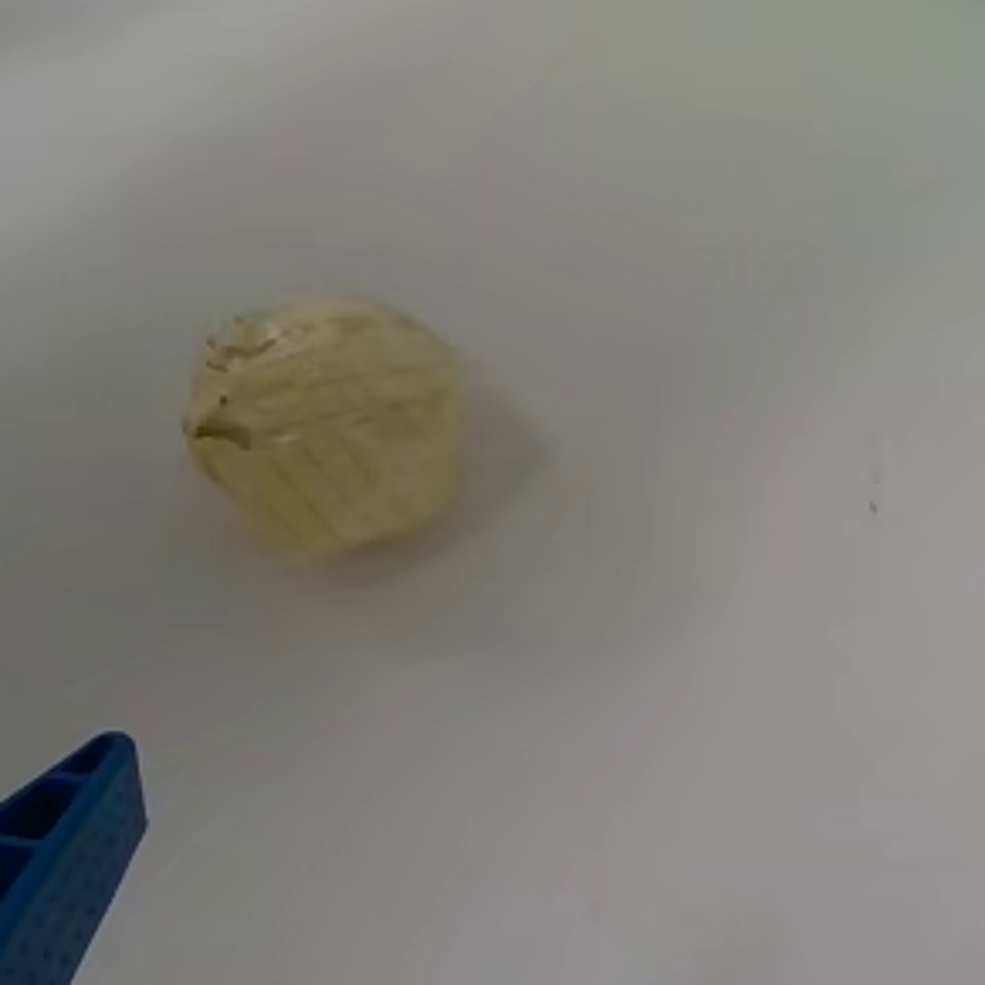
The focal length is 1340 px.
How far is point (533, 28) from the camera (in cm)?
44.7
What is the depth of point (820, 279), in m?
0.38
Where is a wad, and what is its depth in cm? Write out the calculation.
Pixel: (319, 421)
Edge pixels: (184, 431), (468, 431)
Span in the image = 468 − 184 = 284 px
Physical span ≈ 6.7 cm
Distance from the camera = focal length × physical span / span in the image = 1340 × 6.7 / 284 = 31.6 cm
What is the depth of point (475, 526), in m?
0.35
